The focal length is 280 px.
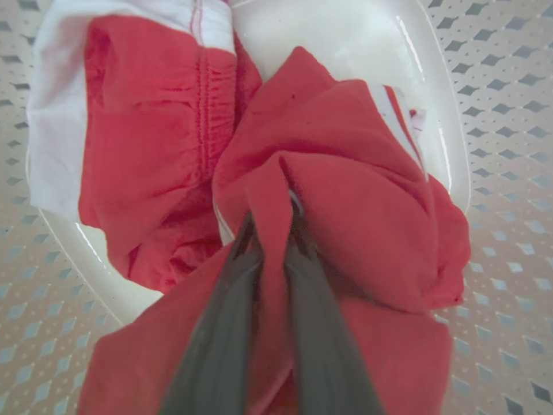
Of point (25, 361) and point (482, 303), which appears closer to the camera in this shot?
point (25, 361)

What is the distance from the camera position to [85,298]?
168 mm

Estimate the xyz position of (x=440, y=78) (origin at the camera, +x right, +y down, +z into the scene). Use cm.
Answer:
(10.0, -7.9, 16.7)

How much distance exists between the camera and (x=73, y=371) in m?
0.144

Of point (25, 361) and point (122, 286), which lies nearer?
point (25, 361)

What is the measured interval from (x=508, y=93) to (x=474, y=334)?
0.428 feet

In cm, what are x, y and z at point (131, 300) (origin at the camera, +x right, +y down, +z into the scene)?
(-10.1, 6.4, 19.6)

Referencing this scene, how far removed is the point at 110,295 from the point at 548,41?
0.889ft

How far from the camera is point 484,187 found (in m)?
0.175

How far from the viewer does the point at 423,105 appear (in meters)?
0.177

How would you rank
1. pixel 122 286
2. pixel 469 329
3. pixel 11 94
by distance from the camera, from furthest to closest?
pixel 122 286
pixel 469 329
pixel 11 94

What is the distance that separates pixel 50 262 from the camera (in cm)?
15.5

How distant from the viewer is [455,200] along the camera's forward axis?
19.2 centimetres

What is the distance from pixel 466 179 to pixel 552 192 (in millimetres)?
48

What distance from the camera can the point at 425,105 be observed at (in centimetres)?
17.7

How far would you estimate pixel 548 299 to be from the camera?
13.8 centimetres

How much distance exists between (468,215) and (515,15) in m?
0.119

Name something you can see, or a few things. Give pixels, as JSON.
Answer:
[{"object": "red clothes", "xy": [154, 143]}]
